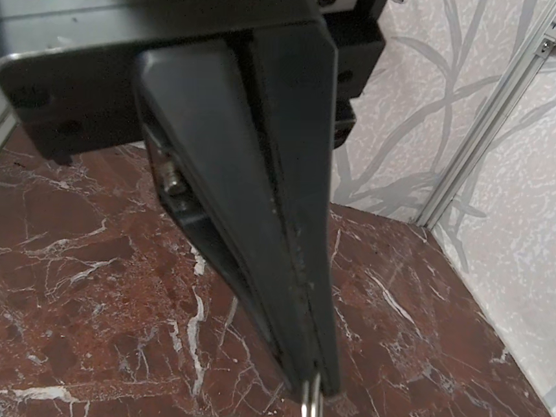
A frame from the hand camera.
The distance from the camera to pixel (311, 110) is 0.103 meters.
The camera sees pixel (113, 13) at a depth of 0.096 meters.
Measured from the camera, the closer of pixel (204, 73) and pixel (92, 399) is pixel (204, 73).
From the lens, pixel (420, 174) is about 0.854 meters away.
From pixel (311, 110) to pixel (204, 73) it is 0.025 meters.
